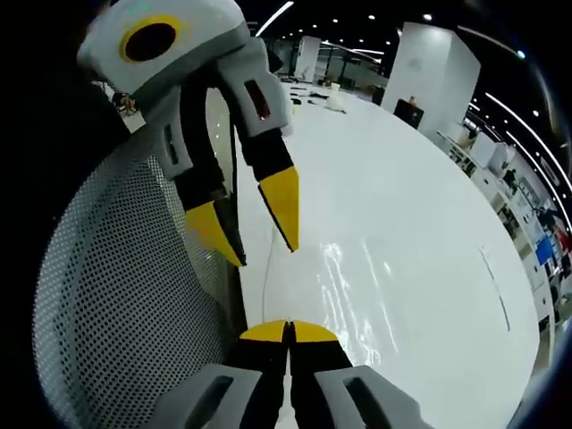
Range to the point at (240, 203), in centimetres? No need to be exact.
28 centimetres
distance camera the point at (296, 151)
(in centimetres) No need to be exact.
41 centimetres
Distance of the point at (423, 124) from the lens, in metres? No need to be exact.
1.69 metres
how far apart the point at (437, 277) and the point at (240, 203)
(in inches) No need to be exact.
14 inches
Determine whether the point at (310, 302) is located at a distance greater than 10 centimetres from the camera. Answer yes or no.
Yes
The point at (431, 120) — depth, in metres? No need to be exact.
1.57 metres
